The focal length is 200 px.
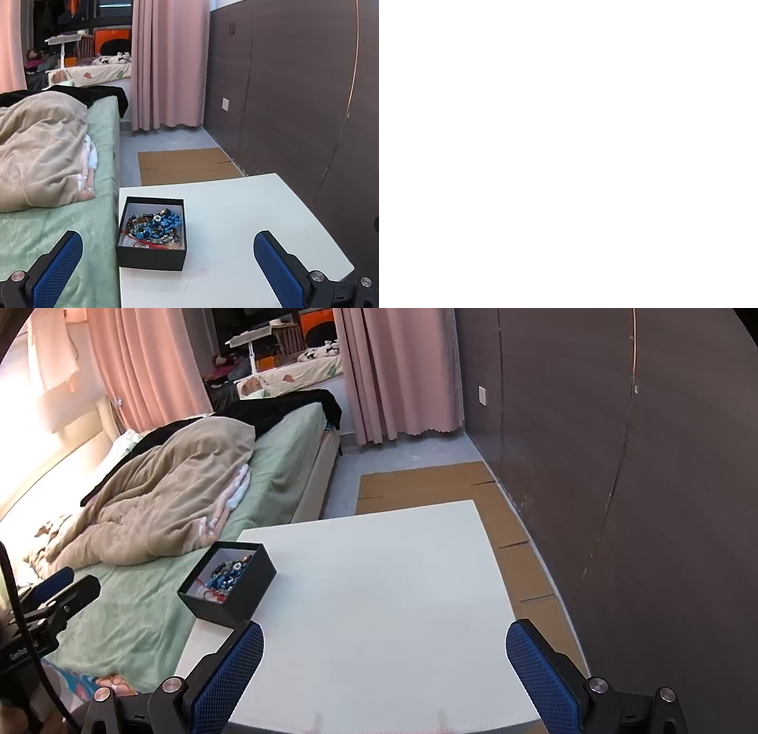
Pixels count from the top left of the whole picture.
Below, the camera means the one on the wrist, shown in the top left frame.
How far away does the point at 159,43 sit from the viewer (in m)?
1.526

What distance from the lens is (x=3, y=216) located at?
30.6cm

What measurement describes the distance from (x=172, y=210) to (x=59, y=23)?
2.841m

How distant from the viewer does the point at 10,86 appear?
1.250m

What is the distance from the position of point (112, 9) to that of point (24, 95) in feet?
7.326

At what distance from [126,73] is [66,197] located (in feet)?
5.029

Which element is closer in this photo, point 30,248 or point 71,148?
point 30,248

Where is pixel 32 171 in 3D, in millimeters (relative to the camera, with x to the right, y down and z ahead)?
(-358, 31, 369)

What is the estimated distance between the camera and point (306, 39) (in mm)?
724

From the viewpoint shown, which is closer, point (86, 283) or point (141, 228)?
point (86, 283)

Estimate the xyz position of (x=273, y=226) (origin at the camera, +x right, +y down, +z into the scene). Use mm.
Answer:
(186, 150, 395)

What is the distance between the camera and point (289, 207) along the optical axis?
1.471 feet

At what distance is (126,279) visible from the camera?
26.2cm

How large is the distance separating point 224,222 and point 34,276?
1.266ft

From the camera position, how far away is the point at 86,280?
0.801 ft

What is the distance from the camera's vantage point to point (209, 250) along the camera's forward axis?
33.6 cm

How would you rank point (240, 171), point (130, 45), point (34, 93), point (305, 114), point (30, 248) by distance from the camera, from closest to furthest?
point (30, 248) → point (34, 93) → point (305, 114) → point (240, 171) → point (130, 45)
